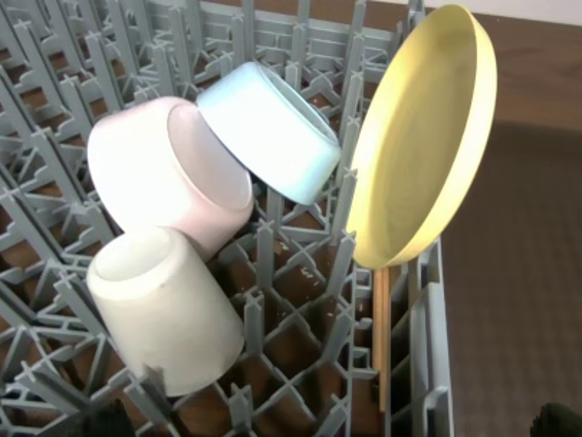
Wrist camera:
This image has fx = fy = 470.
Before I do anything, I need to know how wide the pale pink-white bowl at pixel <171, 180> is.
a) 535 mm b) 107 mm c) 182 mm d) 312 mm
b
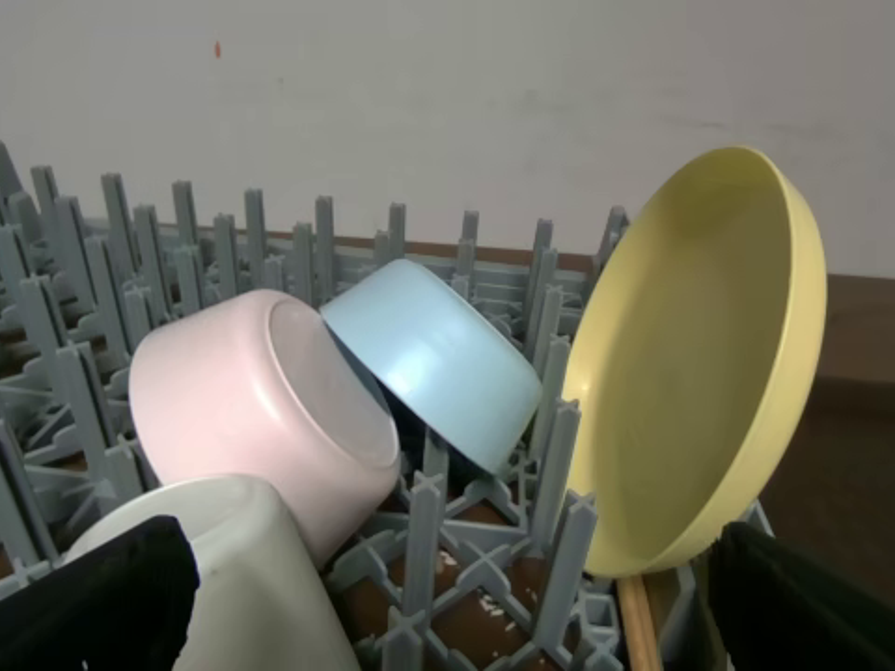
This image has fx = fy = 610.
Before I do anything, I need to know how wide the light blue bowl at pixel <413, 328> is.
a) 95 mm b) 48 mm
b
